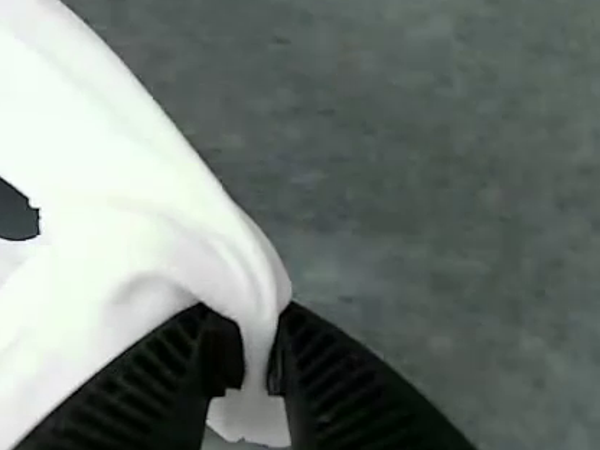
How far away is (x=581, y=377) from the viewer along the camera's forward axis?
0.313 metres

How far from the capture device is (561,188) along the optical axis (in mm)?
324

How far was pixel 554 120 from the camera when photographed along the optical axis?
0.327 m

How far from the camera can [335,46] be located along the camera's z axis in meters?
0.326

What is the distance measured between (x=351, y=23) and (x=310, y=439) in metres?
0.269

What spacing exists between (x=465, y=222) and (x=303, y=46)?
0.117 metres

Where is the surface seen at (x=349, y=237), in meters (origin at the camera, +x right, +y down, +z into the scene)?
(0.024, 0.006, 0.313)

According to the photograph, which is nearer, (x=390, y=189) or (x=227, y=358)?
(x=227, y=358)

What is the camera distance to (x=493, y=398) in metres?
0.308

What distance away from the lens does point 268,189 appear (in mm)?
313

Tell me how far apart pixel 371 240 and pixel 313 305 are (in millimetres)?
41

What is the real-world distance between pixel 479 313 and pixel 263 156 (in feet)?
0.414

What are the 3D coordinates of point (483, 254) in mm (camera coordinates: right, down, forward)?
(87, 14, 317)

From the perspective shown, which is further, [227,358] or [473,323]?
[473,323]

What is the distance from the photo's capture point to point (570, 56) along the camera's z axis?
0.331 m

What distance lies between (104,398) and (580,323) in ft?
0.894

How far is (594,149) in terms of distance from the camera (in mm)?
327

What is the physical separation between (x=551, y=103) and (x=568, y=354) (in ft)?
0.396

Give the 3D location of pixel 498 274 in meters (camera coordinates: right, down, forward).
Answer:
(0.094, 0.023, 0.316)

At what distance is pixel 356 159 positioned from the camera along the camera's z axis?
319 mm
